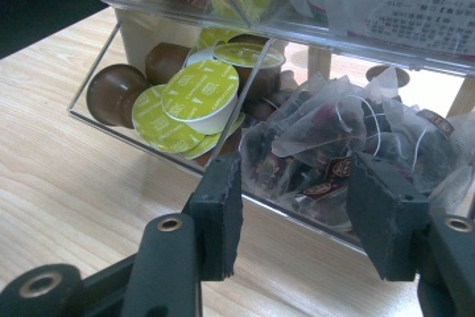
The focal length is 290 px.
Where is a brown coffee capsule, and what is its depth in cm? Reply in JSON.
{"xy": [168, 56], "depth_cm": 23.3}
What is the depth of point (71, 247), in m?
0.223
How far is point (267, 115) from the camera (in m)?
0.198
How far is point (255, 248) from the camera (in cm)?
21.2
